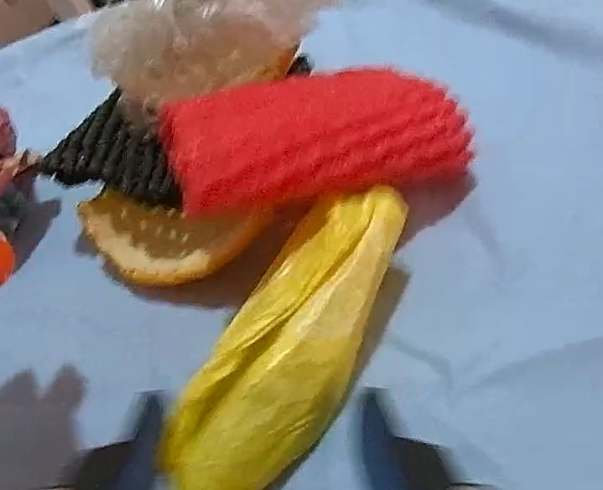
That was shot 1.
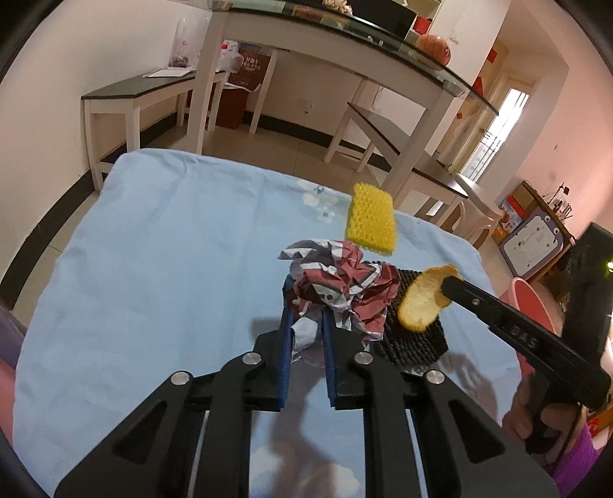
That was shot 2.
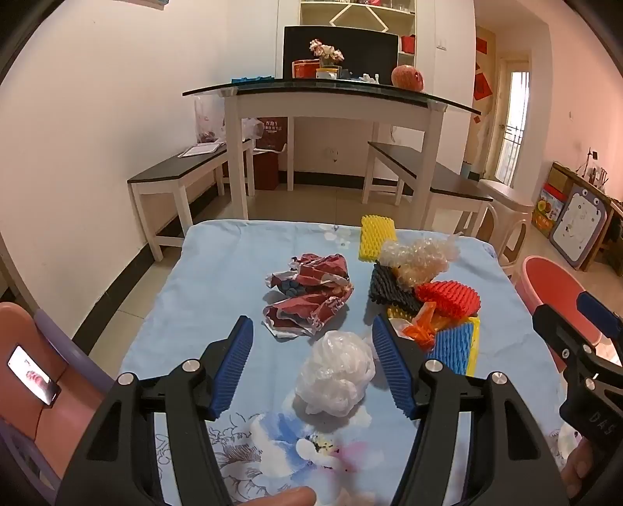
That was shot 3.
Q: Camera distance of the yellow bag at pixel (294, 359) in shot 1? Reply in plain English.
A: The camera sees the yellow bag at pixel (294, 359) in shot 1 at a depth of 0.121 m.
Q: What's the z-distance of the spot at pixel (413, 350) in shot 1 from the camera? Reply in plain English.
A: The spot at pixel (413, 350) in shot 1 lies at roughly 0.140 m from the camera.
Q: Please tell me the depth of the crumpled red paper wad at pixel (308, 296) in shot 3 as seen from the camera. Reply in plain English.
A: Measured from the camera, the crumpled red paper wad at pixel (308, 296) in shot 3 is 0.236 m away.
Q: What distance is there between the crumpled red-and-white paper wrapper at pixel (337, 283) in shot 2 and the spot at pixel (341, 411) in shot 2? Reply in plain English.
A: The distance from the crumpled red-and-white paper wrapper at pixel (337, 283) in shot 2 to the spot at pixel (341, 411) in shot 2 is 0.094 m.
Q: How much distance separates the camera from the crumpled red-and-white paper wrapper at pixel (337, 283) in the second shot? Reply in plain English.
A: The crumpled red-and-white paper wrapper at pixel (337, 283) in the second shot has a depth from the camera of 0.116 m.
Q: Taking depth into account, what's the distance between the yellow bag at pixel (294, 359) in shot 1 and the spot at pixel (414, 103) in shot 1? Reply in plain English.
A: The straight-line distance between the yellow bag at pixel (294, 359) in shot 1 and the spot at pixel (414, 103) in shot 1 is 0.088 m.
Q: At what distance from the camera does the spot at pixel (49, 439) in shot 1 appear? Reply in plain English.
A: The spot at pixel (49, 439) in shot 1 sits 0.151 m from the camera.
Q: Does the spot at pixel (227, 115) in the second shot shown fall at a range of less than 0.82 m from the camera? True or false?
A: False
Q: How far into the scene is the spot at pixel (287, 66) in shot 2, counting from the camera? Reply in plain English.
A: The spot at pixel (287, 66) in shot 2 lies at roughly 1.277 m from the camera.
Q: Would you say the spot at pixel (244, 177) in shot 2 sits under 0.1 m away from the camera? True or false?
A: False
